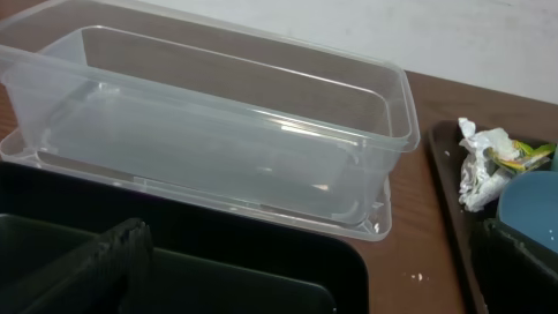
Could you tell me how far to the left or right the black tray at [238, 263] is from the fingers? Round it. 5 cm to the left.
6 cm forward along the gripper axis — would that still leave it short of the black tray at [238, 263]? Yes.
